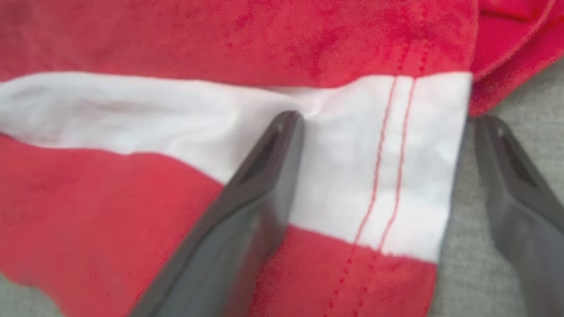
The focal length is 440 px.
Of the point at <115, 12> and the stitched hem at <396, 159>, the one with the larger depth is the point at <115, 12>.
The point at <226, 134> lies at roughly 0.11 m from the camera.
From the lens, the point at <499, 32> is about 0.09 m away.
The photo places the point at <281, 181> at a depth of 0.09 m.
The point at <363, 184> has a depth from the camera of 0.10 m.
